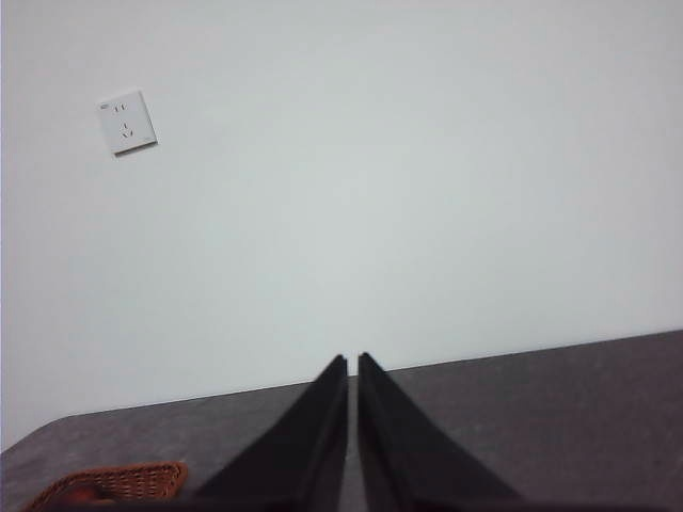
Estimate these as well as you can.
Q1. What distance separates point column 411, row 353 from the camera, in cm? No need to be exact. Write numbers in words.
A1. eighty centimetres

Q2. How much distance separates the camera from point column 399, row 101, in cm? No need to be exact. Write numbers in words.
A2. seventy-four centimetres

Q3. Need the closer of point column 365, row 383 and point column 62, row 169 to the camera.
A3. point column 365, row 383

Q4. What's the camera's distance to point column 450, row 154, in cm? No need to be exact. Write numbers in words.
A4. seventy-three centimetres

